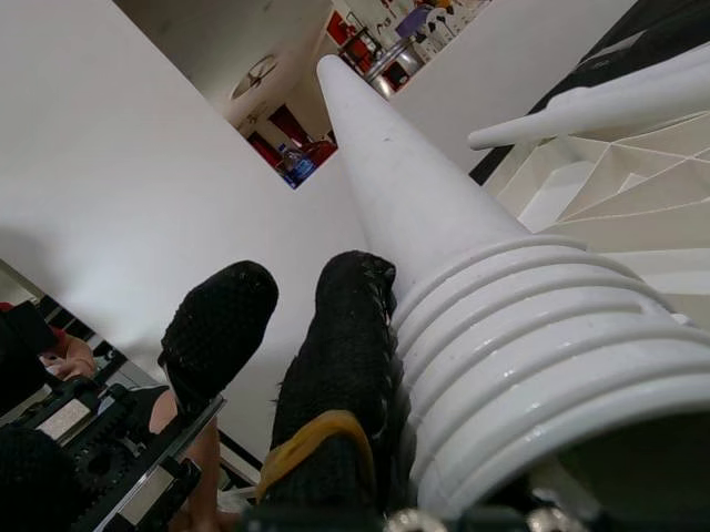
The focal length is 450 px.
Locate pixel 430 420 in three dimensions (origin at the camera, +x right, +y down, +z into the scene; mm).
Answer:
(12, 26, 73)

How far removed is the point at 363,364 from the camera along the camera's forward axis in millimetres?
69

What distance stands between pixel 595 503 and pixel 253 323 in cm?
9.7

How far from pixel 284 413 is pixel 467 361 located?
0.031 metres

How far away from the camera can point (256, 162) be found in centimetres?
105.7

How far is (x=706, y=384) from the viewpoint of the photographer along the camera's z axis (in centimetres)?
6.3

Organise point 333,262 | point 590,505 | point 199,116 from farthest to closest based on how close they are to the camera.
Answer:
point 199,116
point 333,262
point 590,505

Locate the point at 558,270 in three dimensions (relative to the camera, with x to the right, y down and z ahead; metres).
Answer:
(0.035, 0.002, 0.078)

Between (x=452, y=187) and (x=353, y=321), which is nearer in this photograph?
(x=353, y=321)

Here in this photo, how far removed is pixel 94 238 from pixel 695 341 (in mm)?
1103

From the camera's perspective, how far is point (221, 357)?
5.18 inches

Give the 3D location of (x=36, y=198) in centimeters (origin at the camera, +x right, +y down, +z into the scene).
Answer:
(-67.6, -12.4, 94.7)

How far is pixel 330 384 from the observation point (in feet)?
0.218

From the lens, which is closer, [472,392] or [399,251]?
[472,392]

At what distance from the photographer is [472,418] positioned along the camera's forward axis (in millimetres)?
70

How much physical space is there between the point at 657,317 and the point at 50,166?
113.4cm

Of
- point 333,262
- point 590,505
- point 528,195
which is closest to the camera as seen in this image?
point 590,505

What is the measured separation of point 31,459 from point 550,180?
46.9 centimetres

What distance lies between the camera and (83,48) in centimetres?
94.5

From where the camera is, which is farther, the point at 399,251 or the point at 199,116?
the point at 199,116

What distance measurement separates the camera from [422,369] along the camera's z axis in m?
0.076

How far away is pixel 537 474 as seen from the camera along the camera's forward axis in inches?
2.57
